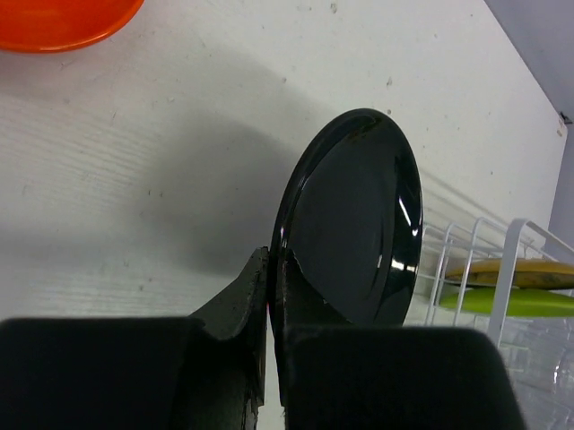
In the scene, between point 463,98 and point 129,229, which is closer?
point 129,229

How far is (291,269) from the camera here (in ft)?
0.392

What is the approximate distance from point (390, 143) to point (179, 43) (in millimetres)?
143

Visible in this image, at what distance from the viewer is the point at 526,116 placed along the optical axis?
1.795 feet

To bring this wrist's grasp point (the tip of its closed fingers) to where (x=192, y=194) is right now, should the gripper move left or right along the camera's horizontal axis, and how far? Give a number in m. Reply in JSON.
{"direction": "left", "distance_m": 0.057}

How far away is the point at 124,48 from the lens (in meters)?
0.196

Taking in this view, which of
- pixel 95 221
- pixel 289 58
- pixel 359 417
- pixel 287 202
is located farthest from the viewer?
pixel 289 58

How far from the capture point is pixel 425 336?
32 millimetres

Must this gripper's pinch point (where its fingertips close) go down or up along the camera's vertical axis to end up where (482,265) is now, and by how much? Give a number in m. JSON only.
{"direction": "down", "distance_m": 0.027}

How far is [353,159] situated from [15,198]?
172mm

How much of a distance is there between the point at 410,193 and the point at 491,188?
34.7cm

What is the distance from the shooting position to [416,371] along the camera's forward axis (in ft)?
0.100

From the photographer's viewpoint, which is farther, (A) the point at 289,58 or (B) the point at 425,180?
(B) the point at 425,180

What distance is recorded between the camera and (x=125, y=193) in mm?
203

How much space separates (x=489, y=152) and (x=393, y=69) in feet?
0.756

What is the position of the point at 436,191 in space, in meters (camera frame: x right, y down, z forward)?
(0.167, -0.031, 0.406)

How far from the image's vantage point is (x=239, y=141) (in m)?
0.246

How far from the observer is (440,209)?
415 millimetres

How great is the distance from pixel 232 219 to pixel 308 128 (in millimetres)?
97

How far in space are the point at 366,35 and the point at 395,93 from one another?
0.206 feet

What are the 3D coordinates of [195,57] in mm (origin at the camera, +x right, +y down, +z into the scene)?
(-62, -102, 221)

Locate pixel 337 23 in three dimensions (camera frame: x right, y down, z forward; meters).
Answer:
(0.038, -0.163, 0.290)

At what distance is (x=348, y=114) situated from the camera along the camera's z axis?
16.1 centimetres

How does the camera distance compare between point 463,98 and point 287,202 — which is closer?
point 287,202

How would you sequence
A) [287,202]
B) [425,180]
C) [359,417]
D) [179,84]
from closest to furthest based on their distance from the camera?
[359,417] < [287,202] < [179,84] < [425,180]

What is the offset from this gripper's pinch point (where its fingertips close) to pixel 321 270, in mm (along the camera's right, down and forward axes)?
(23, 3, 36)

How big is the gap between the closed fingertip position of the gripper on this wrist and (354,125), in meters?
0.081
